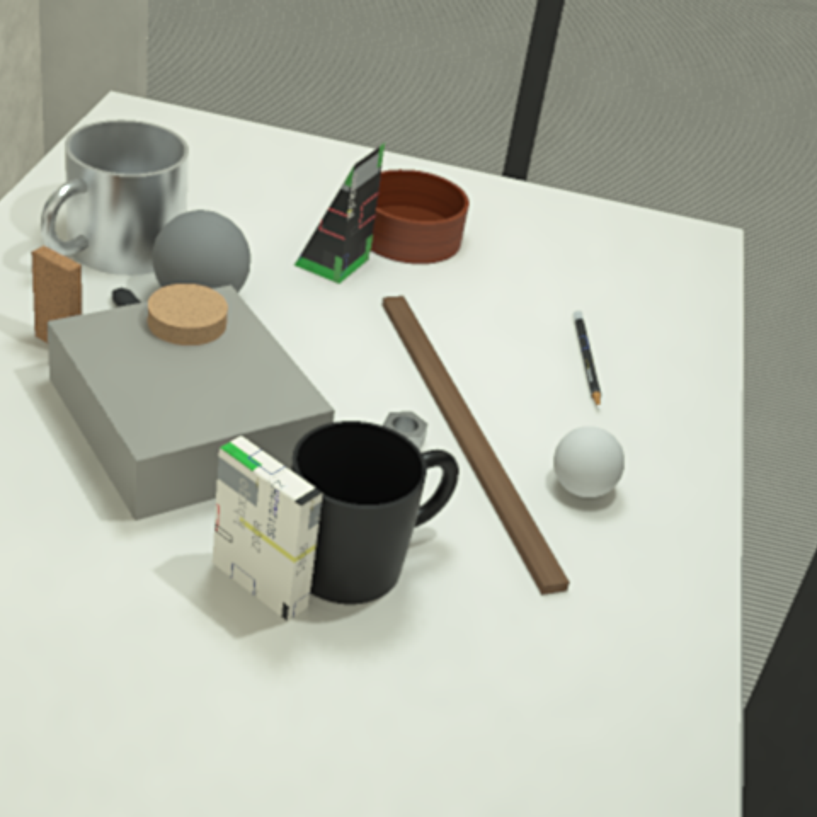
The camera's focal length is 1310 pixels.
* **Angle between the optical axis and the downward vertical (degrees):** 53
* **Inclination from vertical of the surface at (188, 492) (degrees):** 0
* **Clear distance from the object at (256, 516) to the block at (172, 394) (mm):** 42
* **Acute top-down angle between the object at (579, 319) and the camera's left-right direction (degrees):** 89
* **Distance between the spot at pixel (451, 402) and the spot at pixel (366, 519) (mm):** 201
